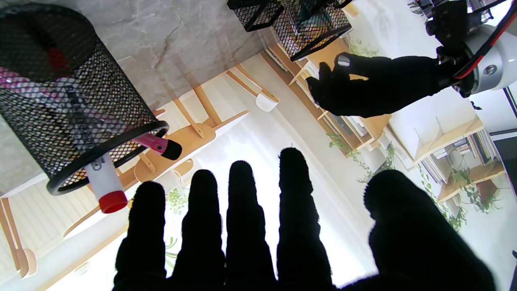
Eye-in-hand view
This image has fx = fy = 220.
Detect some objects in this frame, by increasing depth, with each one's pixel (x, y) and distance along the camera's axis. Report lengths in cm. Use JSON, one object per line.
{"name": "white marker with red cap", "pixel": [106, 185], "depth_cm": 12.2}
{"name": "black mesh pen holder", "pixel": [63, 94], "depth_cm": 14.0}
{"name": "black mesh pen holder", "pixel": [301, 33], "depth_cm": 27.8}
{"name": "wooden bookshelf", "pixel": [295, 76], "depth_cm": 56.1}
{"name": "wooden bookshelf", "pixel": [469, 128], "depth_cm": 76.5}
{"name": "wooden bookshelf", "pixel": [479, 173], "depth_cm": 78.1}

